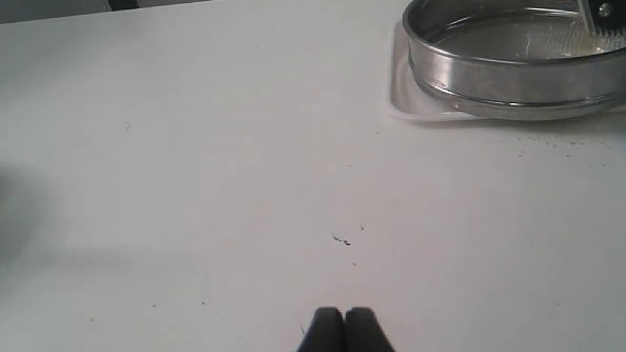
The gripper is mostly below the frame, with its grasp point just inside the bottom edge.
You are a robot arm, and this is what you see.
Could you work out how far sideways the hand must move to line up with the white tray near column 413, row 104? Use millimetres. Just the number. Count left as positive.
-63
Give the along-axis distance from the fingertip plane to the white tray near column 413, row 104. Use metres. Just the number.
0.333
